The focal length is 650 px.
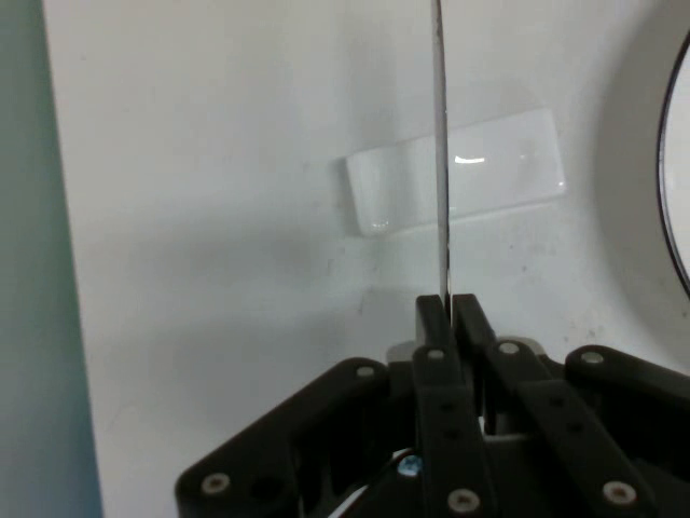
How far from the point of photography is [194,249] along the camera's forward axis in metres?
0.268

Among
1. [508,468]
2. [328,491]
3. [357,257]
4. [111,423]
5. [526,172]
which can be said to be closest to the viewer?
[508,468]

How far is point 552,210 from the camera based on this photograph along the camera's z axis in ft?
0.787

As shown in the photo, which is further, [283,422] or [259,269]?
[259,269]

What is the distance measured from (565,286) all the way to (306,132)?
114mm

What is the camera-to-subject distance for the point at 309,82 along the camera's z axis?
0.833 feet

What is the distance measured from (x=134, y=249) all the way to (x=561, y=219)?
17.0cm

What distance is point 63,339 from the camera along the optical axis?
1.003ft

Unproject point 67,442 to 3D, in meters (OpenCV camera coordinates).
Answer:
(-0.132, 0.088, 0.313)

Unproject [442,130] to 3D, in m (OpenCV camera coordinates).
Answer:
(0.035, -0.046, 0.233)

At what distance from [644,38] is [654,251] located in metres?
0.075

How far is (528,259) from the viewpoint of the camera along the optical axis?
243 millimetres

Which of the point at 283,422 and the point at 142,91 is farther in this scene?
the point at 142,91

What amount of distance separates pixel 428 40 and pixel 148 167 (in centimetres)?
12.3

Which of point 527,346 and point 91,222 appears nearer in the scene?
point 527,346

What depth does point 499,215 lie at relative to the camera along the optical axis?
0.790ft

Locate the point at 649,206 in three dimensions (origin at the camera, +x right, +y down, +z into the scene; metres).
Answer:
(0.108, -0.018, 0.234)

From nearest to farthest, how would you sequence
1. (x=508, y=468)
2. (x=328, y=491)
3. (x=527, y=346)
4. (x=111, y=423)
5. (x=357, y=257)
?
(x=508, y=468)
(x=328, y=491)
(x=527, y=346)
(x=357, y=257)
(x=111, y=423)

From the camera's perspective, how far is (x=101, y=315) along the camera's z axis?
0.278 metres

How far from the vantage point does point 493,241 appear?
0.244m

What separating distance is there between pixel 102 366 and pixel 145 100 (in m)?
0.113

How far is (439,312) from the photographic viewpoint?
0.186 meters

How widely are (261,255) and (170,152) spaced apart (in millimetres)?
56
